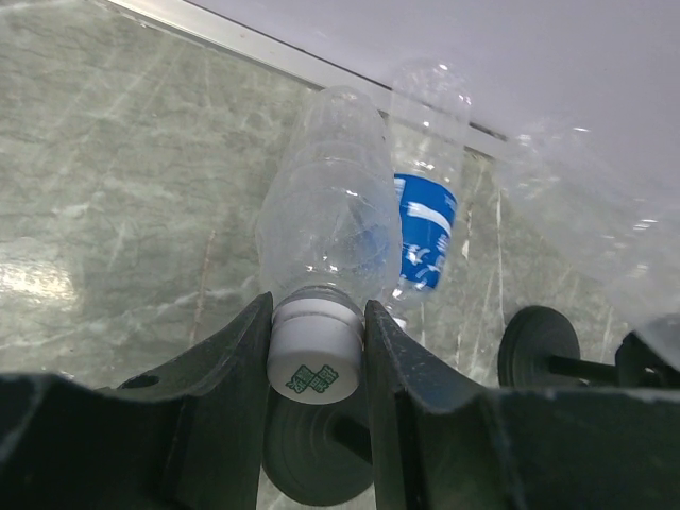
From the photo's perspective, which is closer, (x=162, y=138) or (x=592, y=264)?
(x=162, y=138)

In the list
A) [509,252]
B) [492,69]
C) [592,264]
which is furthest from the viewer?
[592,264]

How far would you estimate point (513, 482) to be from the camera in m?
0.03

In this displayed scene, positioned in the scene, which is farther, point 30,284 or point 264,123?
point 264,123

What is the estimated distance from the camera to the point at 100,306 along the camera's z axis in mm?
234

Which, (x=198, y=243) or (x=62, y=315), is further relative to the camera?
(x=198, y=243)

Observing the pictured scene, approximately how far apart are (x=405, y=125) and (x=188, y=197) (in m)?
0.19

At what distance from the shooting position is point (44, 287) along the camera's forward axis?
221mm

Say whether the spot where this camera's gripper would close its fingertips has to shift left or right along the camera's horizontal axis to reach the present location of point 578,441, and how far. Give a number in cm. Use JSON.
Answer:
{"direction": "right", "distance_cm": 2.4}

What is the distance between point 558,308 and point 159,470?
45.7 centimetres

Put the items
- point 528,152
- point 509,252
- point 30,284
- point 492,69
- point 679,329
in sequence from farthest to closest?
point 528,152 > point 509,252 > point 492,69 > point 679,329 > point 30,284

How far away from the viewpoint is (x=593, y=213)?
1.566ft

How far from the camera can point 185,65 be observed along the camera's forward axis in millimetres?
263

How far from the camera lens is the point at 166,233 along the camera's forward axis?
25.3 centimetres

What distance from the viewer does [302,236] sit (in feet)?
0.51

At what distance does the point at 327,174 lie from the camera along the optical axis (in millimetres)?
162

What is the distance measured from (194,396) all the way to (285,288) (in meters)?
0.09

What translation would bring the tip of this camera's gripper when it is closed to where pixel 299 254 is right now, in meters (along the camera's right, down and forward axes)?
(-0.009, -0.019, 0.005)

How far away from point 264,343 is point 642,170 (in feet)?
1.67

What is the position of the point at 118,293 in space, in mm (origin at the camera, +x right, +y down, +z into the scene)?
(-127, 21, 238)

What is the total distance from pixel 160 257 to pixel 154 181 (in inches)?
1.83

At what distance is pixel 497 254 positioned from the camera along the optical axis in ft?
1.29

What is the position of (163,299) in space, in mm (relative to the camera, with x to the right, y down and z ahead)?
(-106, 25, 250)

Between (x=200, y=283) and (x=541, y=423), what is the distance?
9.86 inches

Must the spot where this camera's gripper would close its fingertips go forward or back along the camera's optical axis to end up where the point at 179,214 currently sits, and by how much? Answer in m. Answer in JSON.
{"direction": "forward", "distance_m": 0.108}

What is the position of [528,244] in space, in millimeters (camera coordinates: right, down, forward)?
(191, -13, 416)

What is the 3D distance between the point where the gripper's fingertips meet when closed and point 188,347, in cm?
14.2
